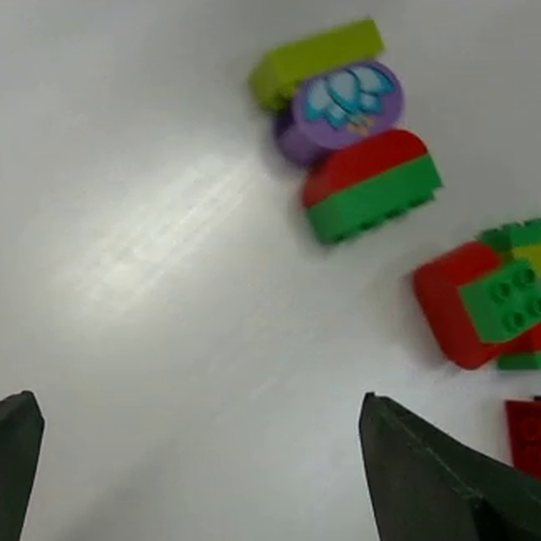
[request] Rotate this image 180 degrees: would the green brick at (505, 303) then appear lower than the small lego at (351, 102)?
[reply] no
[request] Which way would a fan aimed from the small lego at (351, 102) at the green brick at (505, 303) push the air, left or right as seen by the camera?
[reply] right
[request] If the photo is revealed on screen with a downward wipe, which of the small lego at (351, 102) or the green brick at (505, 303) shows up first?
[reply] the small lego
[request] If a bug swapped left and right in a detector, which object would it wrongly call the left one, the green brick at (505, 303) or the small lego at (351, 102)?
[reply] the green brick
